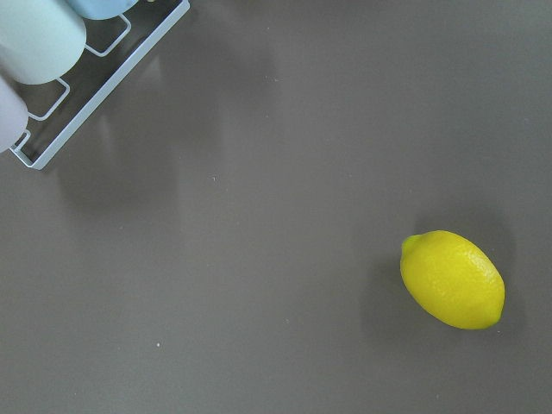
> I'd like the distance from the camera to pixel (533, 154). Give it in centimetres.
Its depth is about 35.5 centimetres.
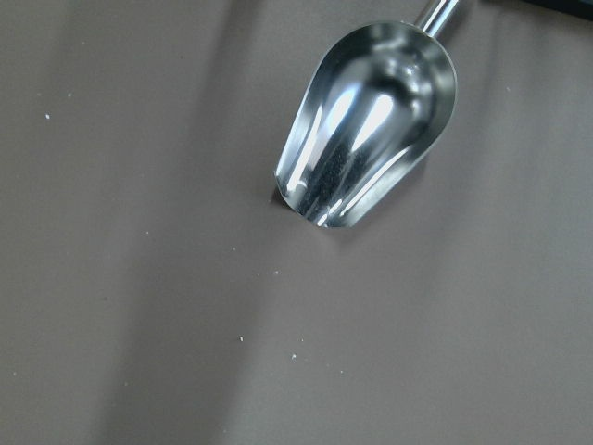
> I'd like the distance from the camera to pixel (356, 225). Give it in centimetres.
Its depth is about 32.0 centimetres.
